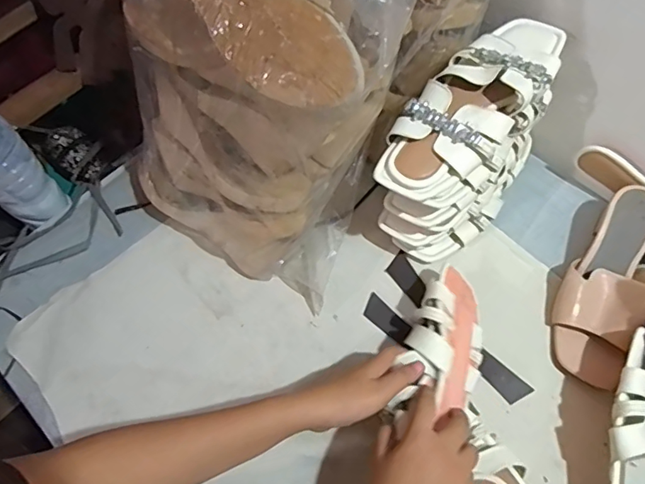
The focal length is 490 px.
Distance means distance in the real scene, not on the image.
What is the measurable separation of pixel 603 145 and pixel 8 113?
78.6cm

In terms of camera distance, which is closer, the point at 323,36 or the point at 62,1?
the point at 323,36

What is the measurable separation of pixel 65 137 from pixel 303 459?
643 millimetres

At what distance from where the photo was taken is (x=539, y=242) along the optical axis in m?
0.642

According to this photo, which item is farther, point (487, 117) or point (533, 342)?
point (533, 342)

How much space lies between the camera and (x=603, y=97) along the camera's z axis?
22.56 inches

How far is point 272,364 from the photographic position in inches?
22.79

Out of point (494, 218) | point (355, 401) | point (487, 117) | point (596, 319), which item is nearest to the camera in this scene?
point (355, 401)

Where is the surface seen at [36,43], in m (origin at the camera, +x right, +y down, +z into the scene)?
(-0.497, -0.346, 0.853)

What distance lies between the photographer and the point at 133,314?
595mm

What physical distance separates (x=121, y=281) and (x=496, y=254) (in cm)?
47.2

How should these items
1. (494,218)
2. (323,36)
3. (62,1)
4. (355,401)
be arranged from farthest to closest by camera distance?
1. (62,1)
2. (494,218)
3. (355,401)
4. (323,36)

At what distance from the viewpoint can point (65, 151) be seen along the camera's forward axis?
32.58 inches

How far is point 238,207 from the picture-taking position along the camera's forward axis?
0.533 meters

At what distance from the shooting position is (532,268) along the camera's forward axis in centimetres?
62.4

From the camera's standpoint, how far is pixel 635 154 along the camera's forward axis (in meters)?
0.587

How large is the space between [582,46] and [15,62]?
2.891 feet

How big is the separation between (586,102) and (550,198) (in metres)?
0.129

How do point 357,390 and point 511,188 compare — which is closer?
point 357,390

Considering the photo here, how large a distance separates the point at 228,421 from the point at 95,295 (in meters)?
0.295

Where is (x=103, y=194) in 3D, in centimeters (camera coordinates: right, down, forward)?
(-30.4, -6.6, 68.2)

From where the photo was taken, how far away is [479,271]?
0.622 metres

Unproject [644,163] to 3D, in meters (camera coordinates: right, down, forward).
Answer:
(0.378, -0.092, 0.583)
